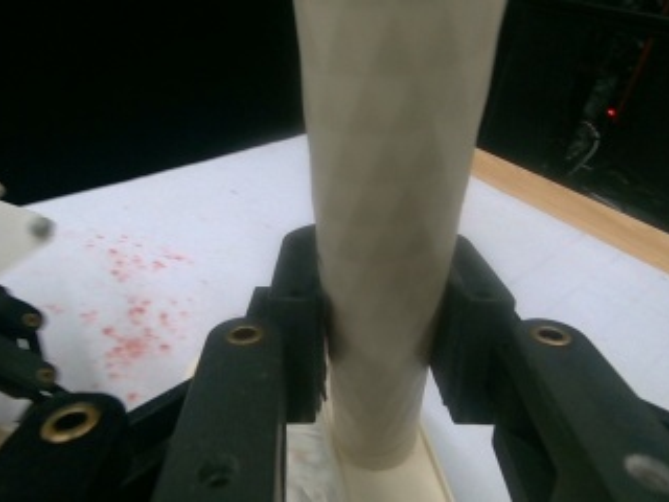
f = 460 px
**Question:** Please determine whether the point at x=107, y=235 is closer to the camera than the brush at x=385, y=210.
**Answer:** nope

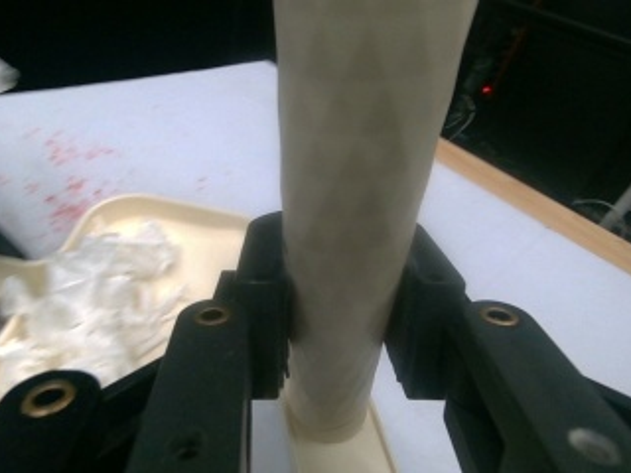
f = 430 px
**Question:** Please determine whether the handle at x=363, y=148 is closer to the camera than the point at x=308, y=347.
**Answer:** yep

